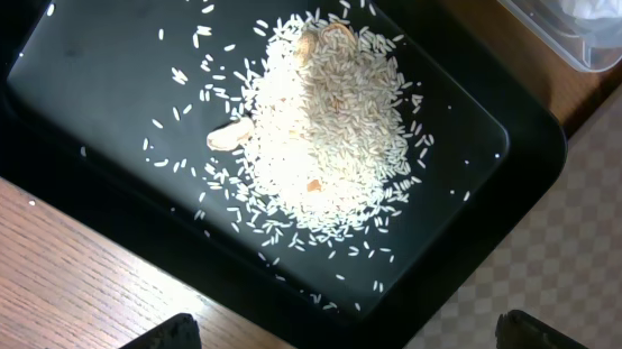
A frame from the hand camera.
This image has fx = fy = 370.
The off-center distance of the black tray located at (90, 88) from the gripper centerline is 13.6cm left.
For the arm to point straight at the black tray located at (90, 88), its up/down shift in the gripper's own frame is 4.2cm up.
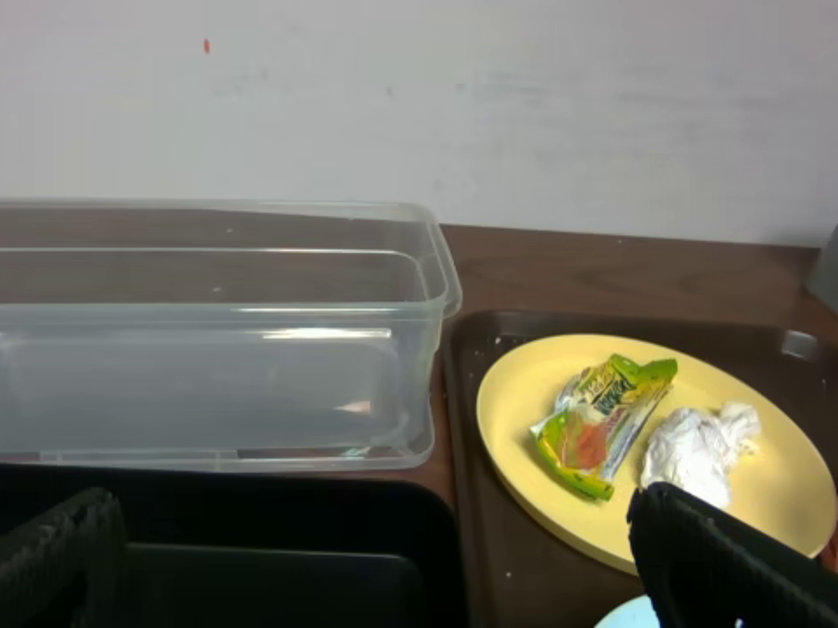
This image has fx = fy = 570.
The off-center distance of the yellow-green snack wrapper located at (608, 400) from the gripper centerline is 14.6cm right.
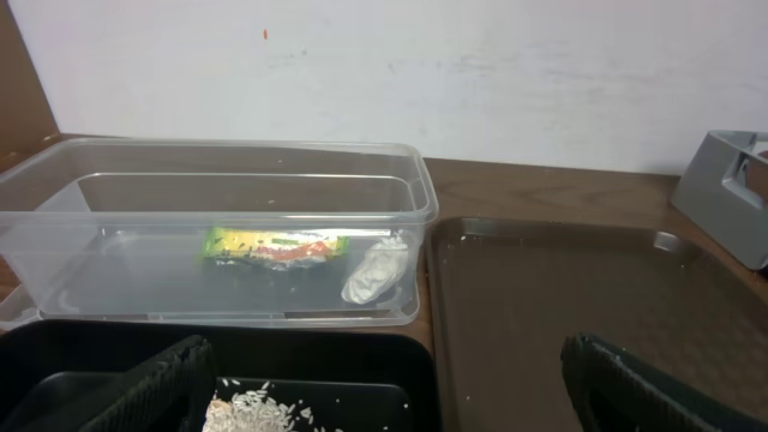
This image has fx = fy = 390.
The off-center distance of the black tray located at (364, 370) from the gripper centerline is 1.5cm left.
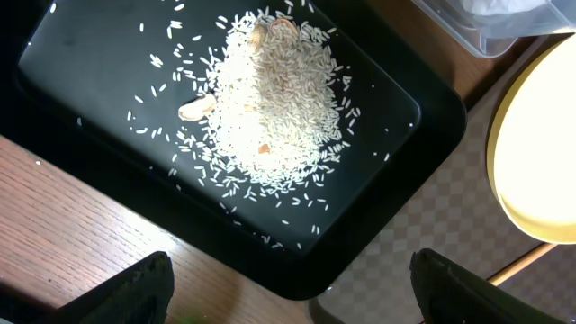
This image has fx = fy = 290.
The off-center distance of the yellow plate located at (531, 152) from the gripper centerline is 20.6cm right.
